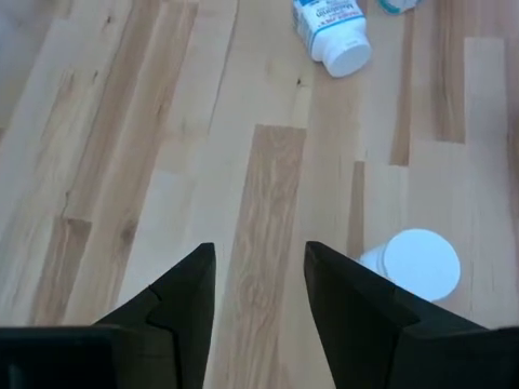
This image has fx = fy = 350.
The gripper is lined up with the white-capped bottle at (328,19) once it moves 7.7 cm to the right and 9.8 cm up.
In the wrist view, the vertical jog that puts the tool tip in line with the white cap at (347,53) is 7.0 cm up.
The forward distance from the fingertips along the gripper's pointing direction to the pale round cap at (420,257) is 7.2 cm.
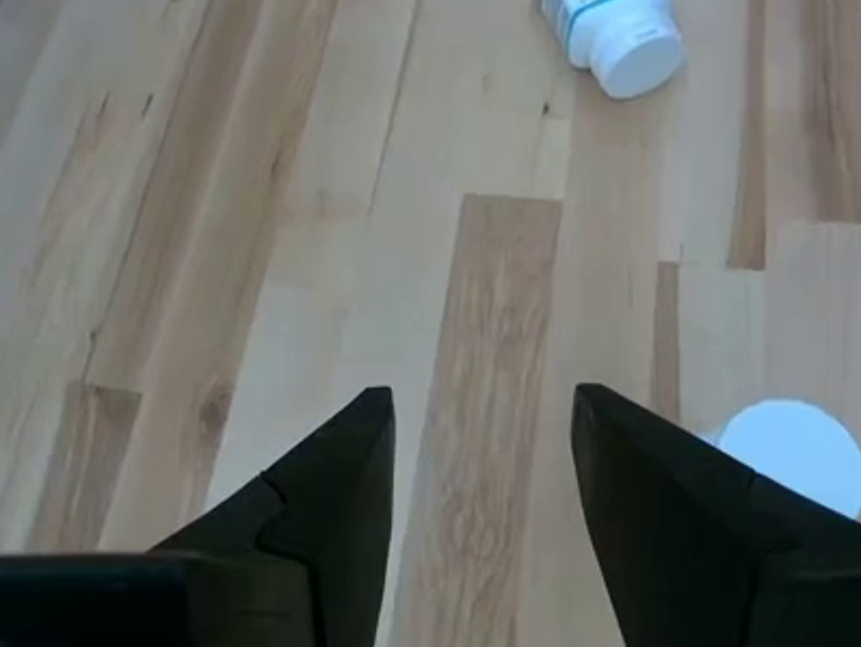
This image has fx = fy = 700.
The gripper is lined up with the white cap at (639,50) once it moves 8.7 cm to the right and 5.3 cm up.
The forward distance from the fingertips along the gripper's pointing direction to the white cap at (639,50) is 23.1 cm.
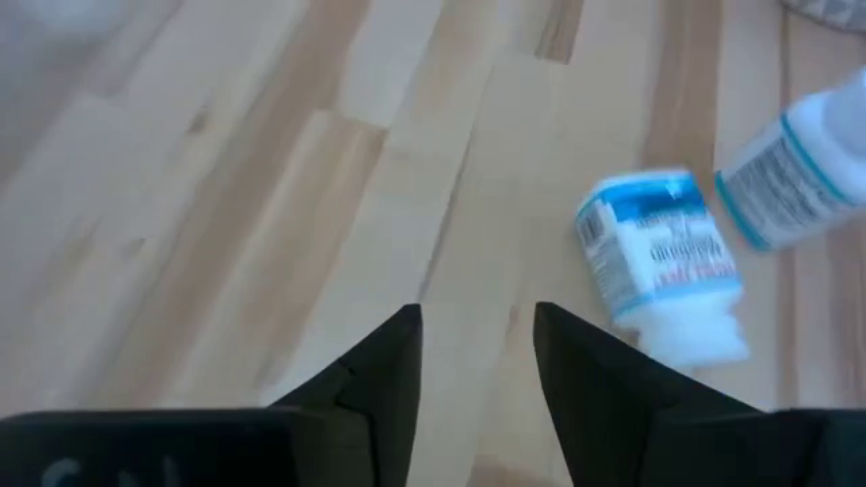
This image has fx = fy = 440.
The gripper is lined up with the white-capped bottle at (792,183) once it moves 14.0 cm to the right and 1.9 cm up.
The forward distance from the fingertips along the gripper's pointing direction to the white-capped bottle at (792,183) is 8.6 cm.
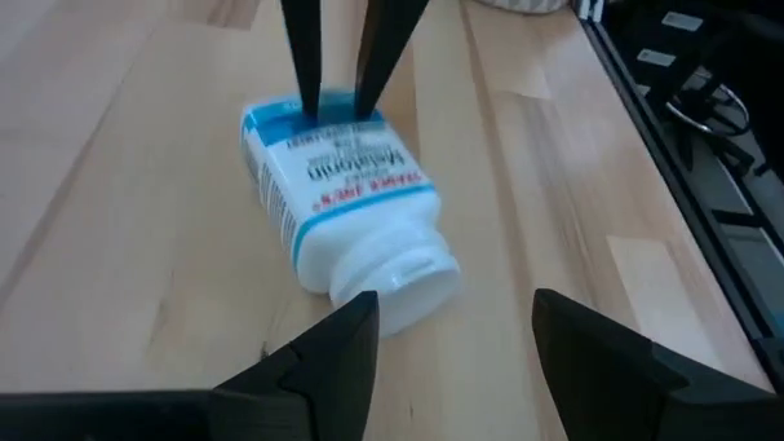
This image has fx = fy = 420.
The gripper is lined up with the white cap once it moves 1.5 cm to the left and 0.8 cm up.
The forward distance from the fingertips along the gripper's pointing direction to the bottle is 2.4 cm.
